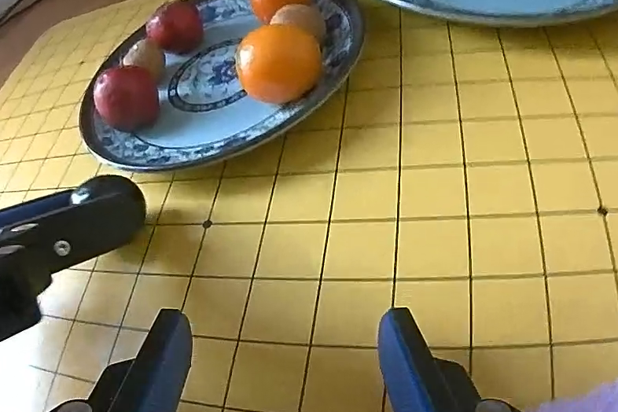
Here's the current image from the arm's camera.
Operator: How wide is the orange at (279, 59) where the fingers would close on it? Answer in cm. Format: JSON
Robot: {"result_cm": 3.4}
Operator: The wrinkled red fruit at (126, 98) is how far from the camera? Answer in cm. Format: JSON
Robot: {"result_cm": 20.7}
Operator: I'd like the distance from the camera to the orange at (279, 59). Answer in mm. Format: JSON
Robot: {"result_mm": 183}
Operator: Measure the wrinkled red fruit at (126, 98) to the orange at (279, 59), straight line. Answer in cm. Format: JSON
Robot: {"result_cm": 7.4}
